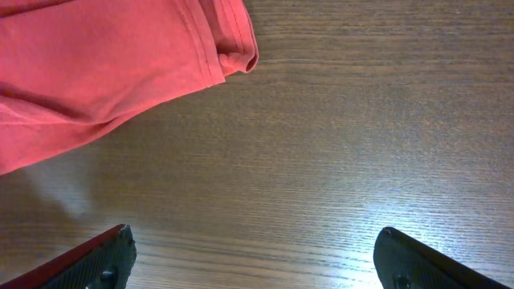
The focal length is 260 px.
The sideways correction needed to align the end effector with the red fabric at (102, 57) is 5 inches left.
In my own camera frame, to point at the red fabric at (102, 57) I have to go up.
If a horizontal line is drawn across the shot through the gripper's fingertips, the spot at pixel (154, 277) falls below it.
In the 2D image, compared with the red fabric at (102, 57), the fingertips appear lower.
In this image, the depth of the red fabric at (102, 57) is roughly 8 inches.
